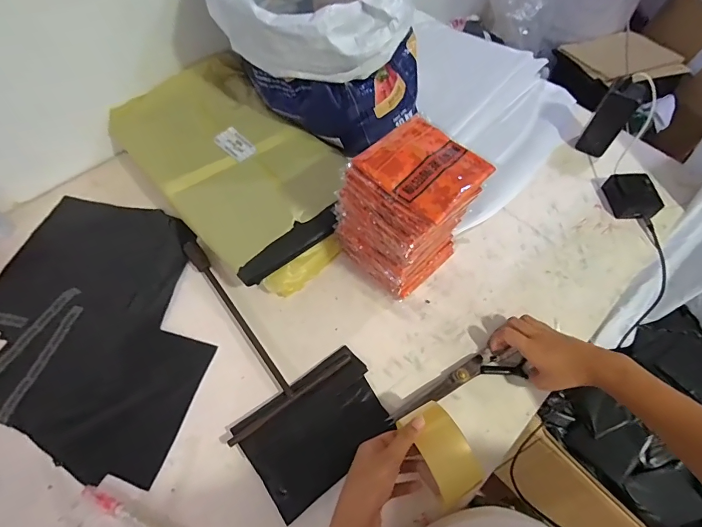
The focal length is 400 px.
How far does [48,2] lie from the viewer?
619 millimetres

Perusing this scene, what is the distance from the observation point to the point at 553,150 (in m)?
0.75

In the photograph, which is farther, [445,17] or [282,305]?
[445,17]

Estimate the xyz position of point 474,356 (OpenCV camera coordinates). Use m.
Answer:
(0.175, 0.132, 0.543)

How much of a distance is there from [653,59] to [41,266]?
1650 millimetres

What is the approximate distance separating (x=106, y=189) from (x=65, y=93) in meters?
0.16

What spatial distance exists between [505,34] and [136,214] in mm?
1228

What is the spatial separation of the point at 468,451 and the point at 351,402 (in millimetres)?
170

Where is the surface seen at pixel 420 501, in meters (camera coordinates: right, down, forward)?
(0.087, 0.292, 0.474)

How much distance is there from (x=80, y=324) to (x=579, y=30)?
1.58 m

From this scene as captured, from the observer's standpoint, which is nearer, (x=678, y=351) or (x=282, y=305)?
(x=282, y=305)

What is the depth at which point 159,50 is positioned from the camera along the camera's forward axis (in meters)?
0.71

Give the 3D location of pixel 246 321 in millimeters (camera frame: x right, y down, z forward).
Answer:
(-149, 85, 580)

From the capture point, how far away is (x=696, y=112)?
115.6 centimetres

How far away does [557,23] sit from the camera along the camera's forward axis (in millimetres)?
1299

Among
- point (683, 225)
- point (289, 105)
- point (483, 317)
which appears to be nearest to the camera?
point (483, 317)

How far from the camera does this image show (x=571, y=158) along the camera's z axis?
0.75 meters

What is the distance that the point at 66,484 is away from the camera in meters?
0.48

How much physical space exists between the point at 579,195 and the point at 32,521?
916 millimetres

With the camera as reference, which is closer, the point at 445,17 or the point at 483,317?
the point at 483,317

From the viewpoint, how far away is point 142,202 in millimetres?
701

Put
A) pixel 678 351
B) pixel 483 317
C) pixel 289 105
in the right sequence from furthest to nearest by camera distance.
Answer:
pixel 678 351 → pixel 289 105 → pixel 483 317

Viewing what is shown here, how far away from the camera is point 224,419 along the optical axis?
51.7 centimetres
